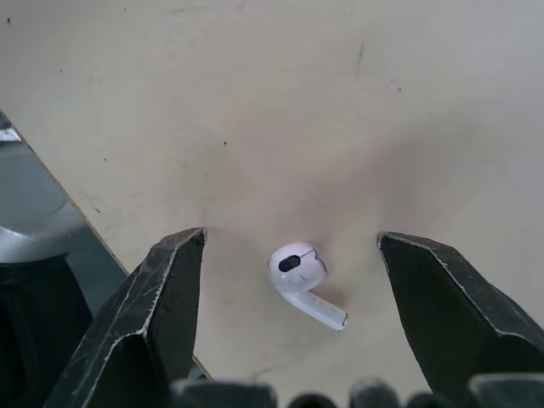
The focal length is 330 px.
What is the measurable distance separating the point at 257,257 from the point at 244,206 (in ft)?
0.060

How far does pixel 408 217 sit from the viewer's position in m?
0.110

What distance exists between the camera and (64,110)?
108 mm

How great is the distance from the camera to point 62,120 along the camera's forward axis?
0.109 m

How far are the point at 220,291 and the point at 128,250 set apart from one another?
0.034m

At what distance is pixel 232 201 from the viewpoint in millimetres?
112

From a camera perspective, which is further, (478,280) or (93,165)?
(93,165)

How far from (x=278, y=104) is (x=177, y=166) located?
0.129 ft

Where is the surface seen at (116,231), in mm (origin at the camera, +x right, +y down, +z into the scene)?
(-53, 9, 112)

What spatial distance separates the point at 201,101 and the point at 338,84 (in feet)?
0.149

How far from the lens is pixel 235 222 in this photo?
0.113 metres

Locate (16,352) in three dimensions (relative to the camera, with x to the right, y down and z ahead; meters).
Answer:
(-0.283, 0.160, 0.361)

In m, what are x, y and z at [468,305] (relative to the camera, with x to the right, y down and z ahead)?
(0.038, 0.019, 0.064)

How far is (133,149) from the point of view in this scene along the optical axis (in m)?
0.109

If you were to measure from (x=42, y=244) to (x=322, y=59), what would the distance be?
243mm

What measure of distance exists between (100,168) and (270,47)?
6.9cm

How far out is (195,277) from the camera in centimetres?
9.4

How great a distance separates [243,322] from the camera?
4.56 inches

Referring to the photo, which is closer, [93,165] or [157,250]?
[157,250]

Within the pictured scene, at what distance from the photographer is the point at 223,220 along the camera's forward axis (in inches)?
4.43

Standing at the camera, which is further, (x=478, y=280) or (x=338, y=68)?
(x=338, y=68)
